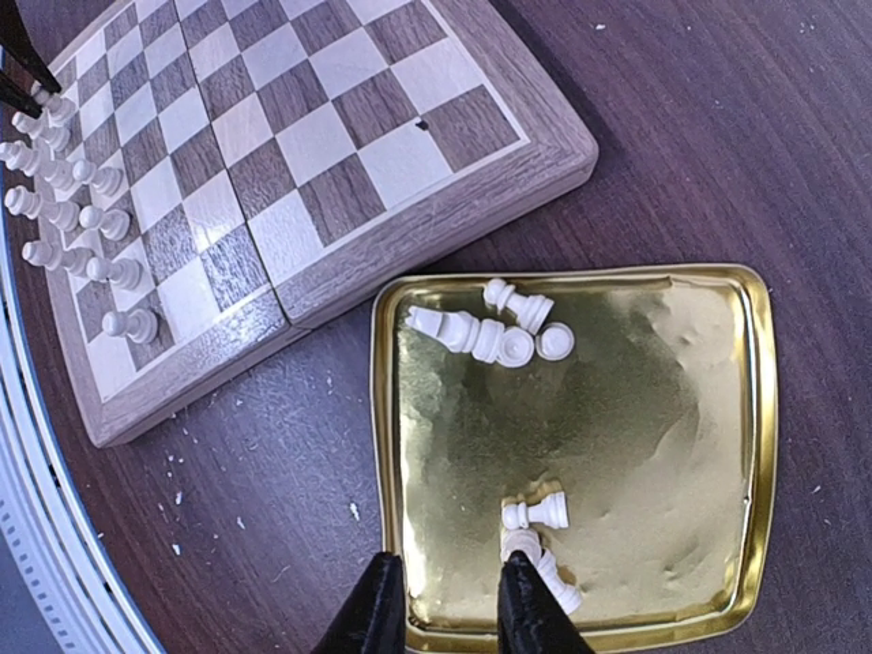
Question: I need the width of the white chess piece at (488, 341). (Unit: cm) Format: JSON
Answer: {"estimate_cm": 1.3}

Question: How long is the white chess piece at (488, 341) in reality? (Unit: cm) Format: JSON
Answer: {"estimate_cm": 5.1}

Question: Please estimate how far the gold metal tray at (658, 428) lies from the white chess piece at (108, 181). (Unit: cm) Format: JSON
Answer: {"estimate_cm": 29.7}

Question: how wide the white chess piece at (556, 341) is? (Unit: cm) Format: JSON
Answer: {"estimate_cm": 1.4}

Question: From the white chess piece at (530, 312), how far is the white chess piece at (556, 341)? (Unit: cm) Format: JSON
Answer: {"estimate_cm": 1.9}

